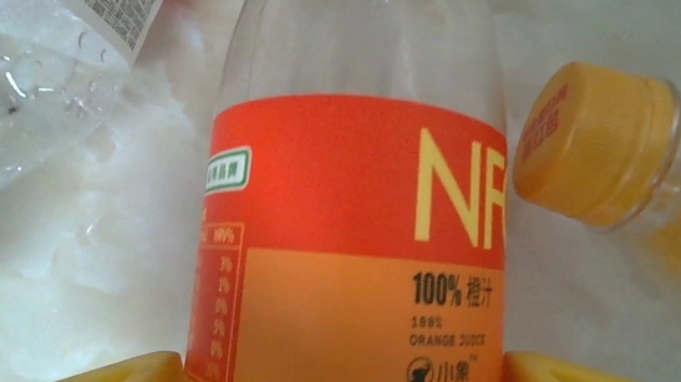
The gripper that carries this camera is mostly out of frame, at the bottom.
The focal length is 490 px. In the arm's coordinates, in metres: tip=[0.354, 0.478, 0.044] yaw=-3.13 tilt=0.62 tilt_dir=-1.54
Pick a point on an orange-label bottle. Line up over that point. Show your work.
Orange-label bottle: at (346, 341)
Going straight down, the gripper lands at: (343, 375)
Gap right in the picture ≈ 0.001 m
Gap up in the picture ≈ 0.010 m
Picture right, in the arm's axes = (cos(yaw), sin(yaw)) = (cos(-3.13), sin(-3.13)) = (-1.000, -0.012)
Picture up, in the arm's axes = (-sin(yaw), cos(yaw)) = (0.012, -1.000)
Move = gap right · picture right + gap up · picture up = 0.001 · (-1.000, -0.012) + 0.010 · (0.012, -1.000) = (-0.001, -0.010) m
Target = tip + move = (0.354, 0.478) + (-0.001, -0.010) = (0.353, 0.468) m
Length of the move = √((-0.001)² + (-0.010)²) = 0.010 m
Already lined up (within 0.02 m)? 0.010 < 0.02, so yes
